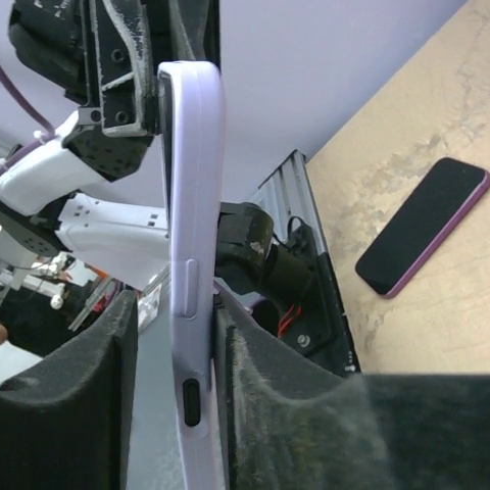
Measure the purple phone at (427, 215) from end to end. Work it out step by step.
Actual size ≈ 14.4 cm
Endpoints: (369, 284), (470, 165)
Size in pixels = sqrt((470 - 369)^2 + (284 - 165)^2) = 156 px
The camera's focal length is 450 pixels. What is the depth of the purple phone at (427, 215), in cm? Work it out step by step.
Distance = focal length * actual size / size in pixels = 450 * 14.4 / 156 = 41.5 cm
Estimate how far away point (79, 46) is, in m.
0.293
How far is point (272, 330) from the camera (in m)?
0.557
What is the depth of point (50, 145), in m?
0.433
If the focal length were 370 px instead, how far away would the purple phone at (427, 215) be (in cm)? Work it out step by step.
Distance = focal length * actual size / size in pixels = 370 * 14.4 / 156 = 34.2 cm
